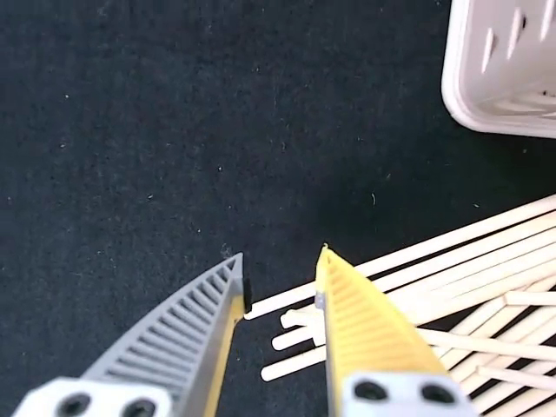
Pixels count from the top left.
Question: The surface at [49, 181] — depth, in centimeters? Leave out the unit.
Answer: 16.9

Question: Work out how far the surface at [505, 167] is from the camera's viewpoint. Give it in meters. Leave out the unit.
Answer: 0.161

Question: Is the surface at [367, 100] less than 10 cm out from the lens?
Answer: no

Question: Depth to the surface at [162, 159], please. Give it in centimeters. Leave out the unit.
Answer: 16.6

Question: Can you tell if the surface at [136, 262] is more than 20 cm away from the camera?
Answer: no

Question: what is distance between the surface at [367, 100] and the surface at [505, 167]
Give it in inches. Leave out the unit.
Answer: 2.4

